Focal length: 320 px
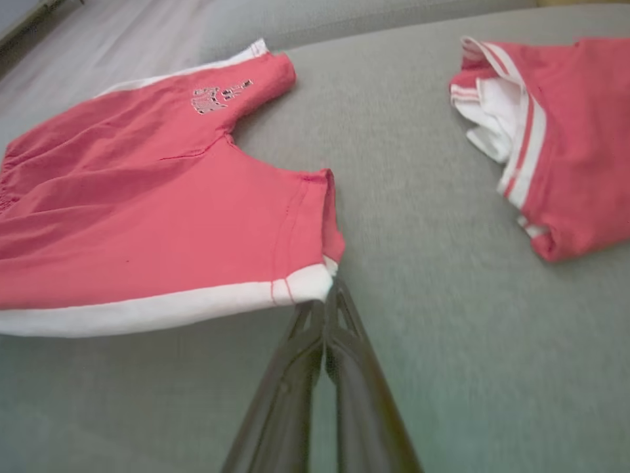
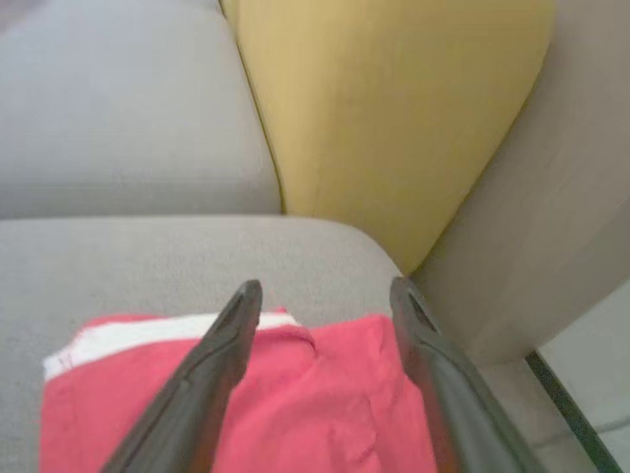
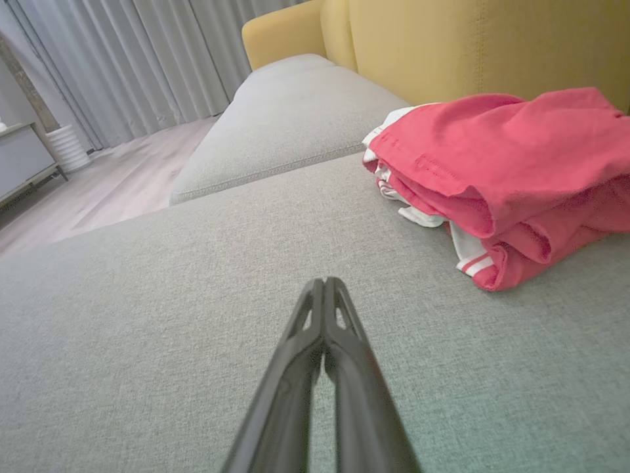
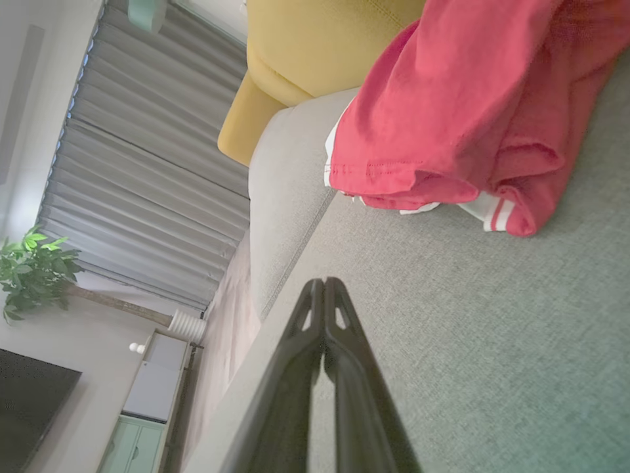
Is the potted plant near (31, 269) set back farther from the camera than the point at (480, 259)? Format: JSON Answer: {"result": true}
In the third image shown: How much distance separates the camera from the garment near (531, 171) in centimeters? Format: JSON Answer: {"result_cm": 18.3}
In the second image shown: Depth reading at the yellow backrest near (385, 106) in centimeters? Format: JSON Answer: {"result_cm": 41.1}
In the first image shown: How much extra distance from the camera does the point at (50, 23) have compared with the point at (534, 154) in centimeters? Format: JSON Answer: {"result_cm": 217.4}
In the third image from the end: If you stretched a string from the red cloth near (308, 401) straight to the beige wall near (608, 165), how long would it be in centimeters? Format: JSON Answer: {"result_cm": 47.0}
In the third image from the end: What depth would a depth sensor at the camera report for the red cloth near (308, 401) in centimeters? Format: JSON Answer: {"result_cm": 16.2}
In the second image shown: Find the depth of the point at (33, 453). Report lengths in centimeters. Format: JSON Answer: {"result_cm": 16.9}
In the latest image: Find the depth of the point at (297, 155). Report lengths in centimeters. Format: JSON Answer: {"result_cm": 84.0}
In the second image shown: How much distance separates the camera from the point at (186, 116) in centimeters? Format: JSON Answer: {"result_cm": 54.8}
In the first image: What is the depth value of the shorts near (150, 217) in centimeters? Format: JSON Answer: {"result_cm": 22.6}
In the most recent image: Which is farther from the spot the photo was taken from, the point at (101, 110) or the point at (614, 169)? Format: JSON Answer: {"result": "point at (101, 110)"}
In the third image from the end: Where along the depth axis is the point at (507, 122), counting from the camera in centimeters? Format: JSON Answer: {"result_cm": 47.5}
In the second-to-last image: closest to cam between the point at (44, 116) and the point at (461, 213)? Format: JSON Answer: {"result": "point at (461, 213)"}
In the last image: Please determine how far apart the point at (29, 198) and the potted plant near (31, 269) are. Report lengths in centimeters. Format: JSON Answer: {"result_cm": 81.6}
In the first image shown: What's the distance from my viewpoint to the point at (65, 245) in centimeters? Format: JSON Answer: {"result_cm": 22.0}
